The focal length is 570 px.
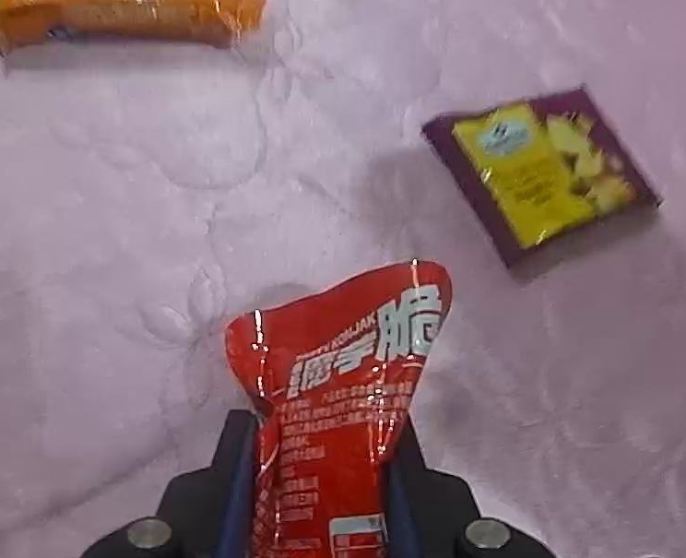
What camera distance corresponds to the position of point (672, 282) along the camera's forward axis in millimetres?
163

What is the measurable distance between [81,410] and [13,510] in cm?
3.1

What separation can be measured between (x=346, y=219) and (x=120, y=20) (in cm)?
10.8

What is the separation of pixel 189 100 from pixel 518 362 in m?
0.12

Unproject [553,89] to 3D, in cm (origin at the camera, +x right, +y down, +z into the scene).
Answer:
(7.8, -6.9, 19.0)

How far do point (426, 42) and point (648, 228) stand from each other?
0.10 m

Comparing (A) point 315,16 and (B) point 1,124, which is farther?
(A) point 315,16

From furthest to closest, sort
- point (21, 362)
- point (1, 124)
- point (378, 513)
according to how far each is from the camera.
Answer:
point (1, 124), point (21, 362), point (378, 513)

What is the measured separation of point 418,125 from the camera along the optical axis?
0.562 ft

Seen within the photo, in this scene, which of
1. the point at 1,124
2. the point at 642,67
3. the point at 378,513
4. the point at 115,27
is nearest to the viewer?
the point at 378,513

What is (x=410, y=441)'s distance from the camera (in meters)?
0.10

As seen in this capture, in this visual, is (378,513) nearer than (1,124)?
Yes

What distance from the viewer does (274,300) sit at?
0.461ft

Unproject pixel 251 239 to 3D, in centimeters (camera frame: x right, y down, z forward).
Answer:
(-2.4, -1.0, 14.7)

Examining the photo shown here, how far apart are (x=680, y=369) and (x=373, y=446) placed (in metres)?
0.11

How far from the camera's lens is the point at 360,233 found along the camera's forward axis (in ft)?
0.50

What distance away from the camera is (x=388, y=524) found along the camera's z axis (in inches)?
3.57

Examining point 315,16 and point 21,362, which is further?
point 315,16

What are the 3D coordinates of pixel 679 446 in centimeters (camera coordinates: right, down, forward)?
(10.0, 4.9, 14.1)

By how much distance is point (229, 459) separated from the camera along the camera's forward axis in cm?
9.6

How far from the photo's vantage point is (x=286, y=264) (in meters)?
0.14

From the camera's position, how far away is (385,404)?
0.340 ft

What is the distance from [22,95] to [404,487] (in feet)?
0.53
